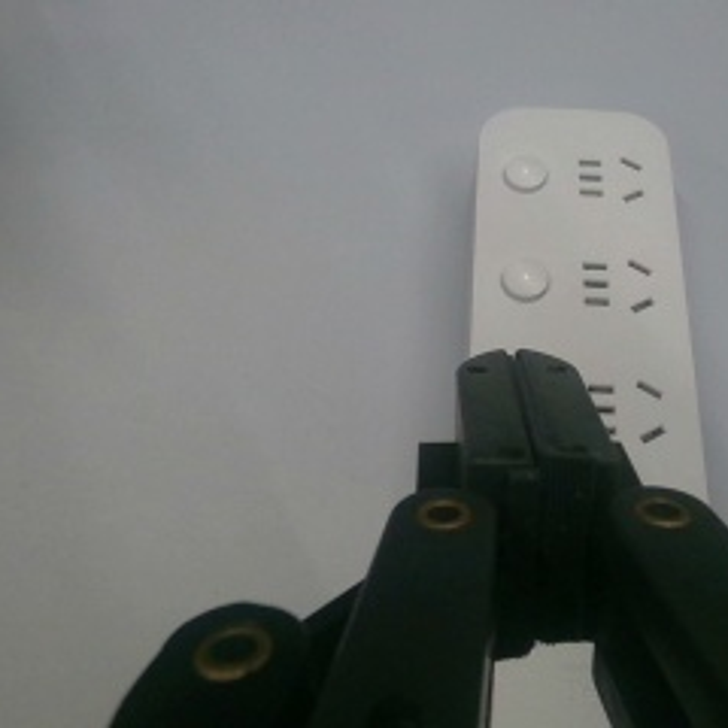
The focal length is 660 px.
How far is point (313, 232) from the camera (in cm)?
25.1
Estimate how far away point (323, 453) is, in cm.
21.5
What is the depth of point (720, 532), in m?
0.07
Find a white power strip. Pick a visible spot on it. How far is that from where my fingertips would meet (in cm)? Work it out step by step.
Where the fingertips would meet: at (490, 414), depth ≈ 11.2 cm
White power strip: at (574, 280), depth ≈ 20.6 cm
Forward = object depth - fingertip depth = 20.6 - 11.2 = 9.4 cm
Right of the fingertips ≈ 3.4 cm
Down from the fingertips ≈ -3.5 cm
Distance = sqrt(forward^2 + right^2 + down^2) = sqrt(9.4^2 + 3.4^2 + (-3.5)^2) = 10.6 cm
